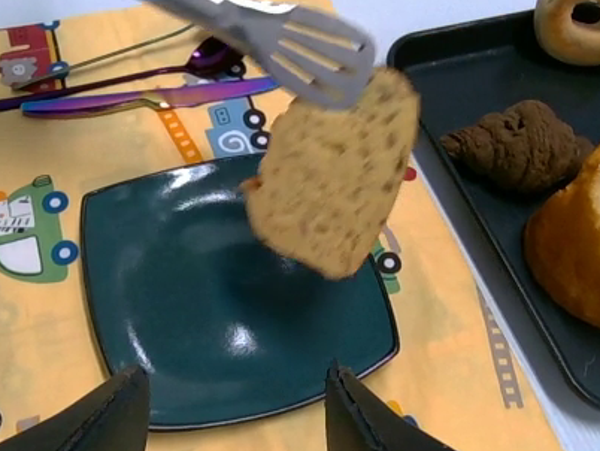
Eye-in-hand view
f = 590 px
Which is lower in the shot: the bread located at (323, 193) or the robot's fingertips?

The robot's fingertips

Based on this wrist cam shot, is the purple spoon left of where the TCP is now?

Yes

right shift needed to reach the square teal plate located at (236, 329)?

No

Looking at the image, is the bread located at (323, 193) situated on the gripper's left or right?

Right

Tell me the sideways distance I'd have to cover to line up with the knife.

Left 5.3 cm

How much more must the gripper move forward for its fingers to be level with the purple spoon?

37.6 cm

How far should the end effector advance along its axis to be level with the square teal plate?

14.3 cm

